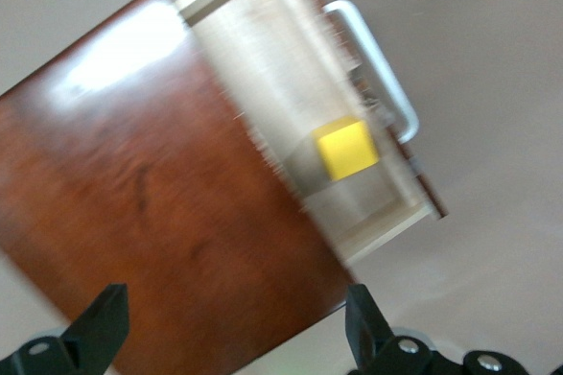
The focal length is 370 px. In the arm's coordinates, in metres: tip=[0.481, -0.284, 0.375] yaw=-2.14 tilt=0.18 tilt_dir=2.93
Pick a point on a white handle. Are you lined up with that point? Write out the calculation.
White handle: at (369, 51)
Going straight down, the gripper lands at: (234, 178)
Gap right in the picture ≈ 0.142 m
Gap up in the picture ≈ 0.109 m
Picture right, in the arm's axes = (cos(yaw), sin(yaw)) = (cos(-2.14), sin(-2.14)) = (-0.539, -0.842)
Picture up, in the arm's axes = (-sin(yaw), cos(yaw)) = (0.842, -0.539)
Move = gap right · picture right + gap up · picture up = 0.142 · (-0.539, -0.842) + 0.109 · (0.842, -0.539) = (0.015, -0.178) m
New position = tip + move = (0.481, -0.284) + (0.015, -0.178) = (0.496, -0.462) m
Distance to move = √(0.015² + (-0.178)²) = 0.179 m
Lined up (within 0.02 m)? 0.179 ≥ 0.02, so no
